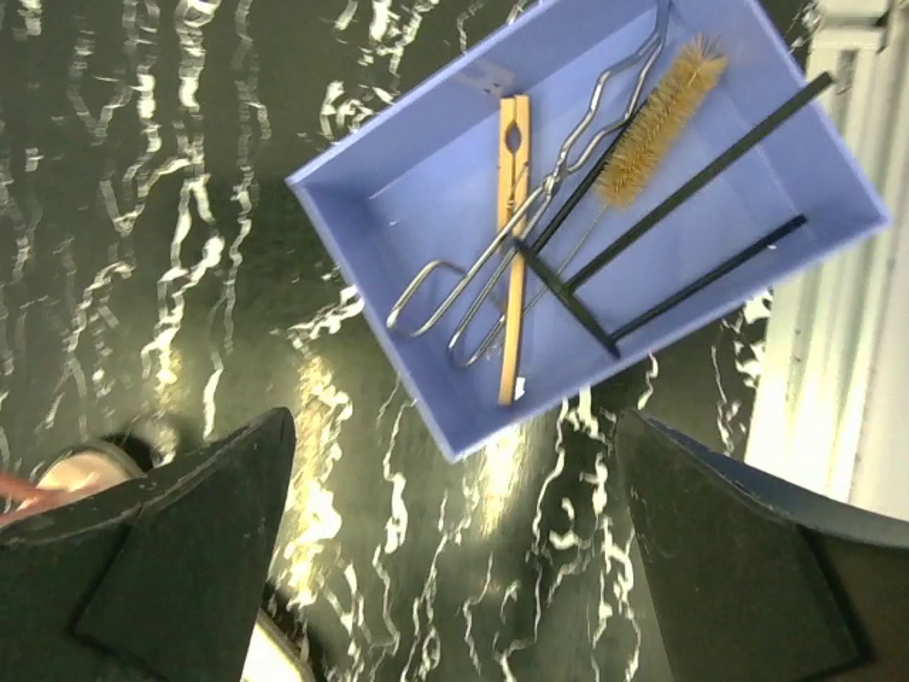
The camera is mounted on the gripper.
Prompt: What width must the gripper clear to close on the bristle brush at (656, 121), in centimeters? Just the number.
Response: 2.5

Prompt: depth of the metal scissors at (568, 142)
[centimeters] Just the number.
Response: 32.0

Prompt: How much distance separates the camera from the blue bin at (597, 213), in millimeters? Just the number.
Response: 323

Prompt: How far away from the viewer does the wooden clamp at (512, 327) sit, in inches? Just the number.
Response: 12.7

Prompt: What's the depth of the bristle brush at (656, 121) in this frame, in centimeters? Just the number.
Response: 29.4

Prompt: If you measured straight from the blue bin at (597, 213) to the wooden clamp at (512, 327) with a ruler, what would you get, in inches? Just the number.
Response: 3.3

